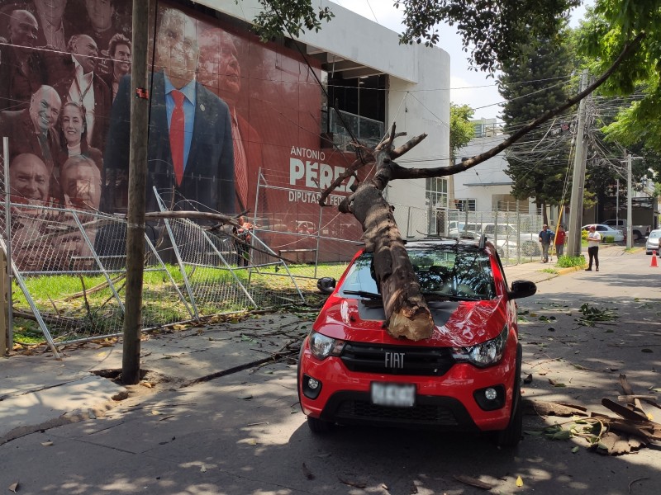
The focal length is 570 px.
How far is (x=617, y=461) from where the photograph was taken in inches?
164

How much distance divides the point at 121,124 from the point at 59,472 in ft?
41.4

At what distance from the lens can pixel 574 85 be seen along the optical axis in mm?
29578

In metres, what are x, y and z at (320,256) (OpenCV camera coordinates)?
(-0.41, 0.34, 22.66)

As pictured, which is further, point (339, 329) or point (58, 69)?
point (58, 69)

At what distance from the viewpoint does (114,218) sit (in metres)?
8.57

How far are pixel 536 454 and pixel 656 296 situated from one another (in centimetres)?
1199

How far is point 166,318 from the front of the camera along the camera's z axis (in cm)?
984

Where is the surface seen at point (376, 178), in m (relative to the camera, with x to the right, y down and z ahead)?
(0.62, -0.94, 7.77)

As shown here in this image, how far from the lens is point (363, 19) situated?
23531 mm

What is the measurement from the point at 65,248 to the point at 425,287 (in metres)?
7.77

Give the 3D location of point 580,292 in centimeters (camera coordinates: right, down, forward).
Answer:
(686, 124, 1575)

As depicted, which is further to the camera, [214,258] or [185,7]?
[185,7]

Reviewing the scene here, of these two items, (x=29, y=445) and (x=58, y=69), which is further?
(x=58, y=69)

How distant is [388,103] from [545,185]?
63.2 feet

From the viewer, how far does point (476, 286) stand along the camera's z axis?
17.4 ft

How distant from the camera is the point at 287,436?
481cm

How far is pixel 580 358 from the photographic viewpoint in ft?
25.1

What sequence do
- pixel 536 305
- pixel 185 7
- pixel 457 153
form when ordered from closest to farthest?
1. pixel 536 305
2. pixel 185 7
3. pixel 457 153

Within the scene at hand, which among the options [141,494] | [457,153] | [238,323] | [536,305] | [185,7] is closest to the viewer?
[141,494]

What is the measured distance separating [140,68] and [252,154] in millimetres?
13381

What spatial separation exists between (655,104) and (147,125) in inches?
348

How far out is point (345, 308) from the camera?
4.80 meters
